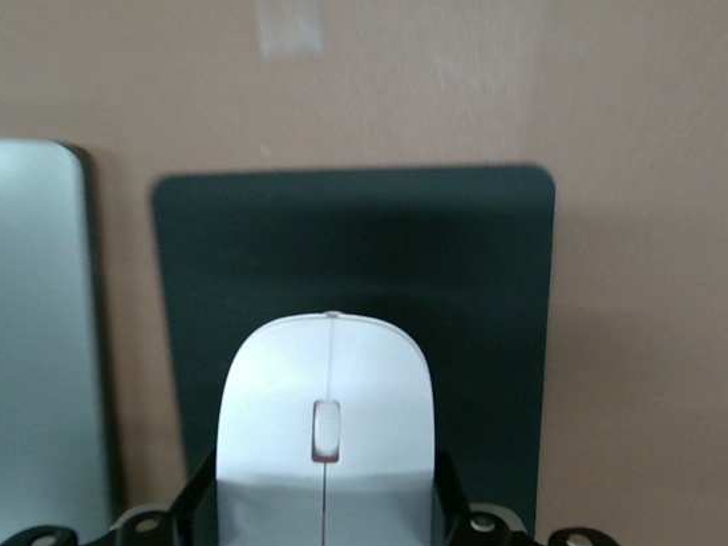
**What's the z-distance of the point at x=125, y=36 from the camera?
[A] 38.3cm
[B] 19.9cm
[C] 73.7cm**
B

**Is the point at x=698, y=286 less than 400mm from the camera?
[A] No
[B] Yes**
B

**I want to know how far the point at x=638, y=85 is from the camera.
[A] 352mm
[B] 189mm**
B

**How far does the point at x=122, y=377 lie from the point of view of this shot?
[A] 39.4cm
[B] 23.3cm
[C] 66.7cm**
B

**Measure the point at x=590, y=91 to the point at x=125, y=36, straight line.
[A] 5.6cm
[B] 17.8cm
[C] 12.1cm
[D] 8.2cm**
B

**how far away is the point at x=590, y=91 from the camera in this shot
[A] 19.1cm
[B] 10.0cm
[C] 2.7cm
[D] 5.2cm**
A

